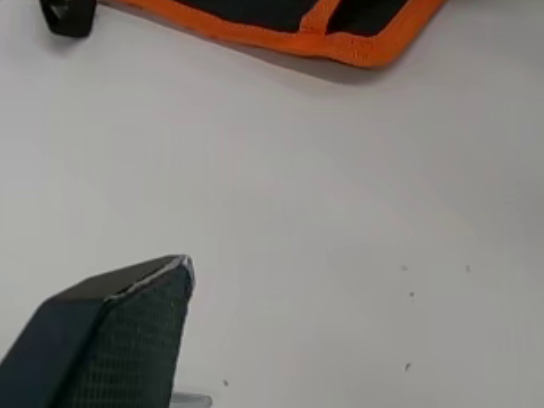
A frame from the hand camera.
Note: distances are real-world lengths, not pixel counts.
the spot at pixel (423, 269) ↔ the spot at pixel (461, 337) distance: 0.9 in
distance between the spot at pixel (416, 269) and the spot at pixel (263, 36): 4.5 in
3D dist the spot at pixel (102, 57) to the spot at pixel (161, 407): 8.2 in
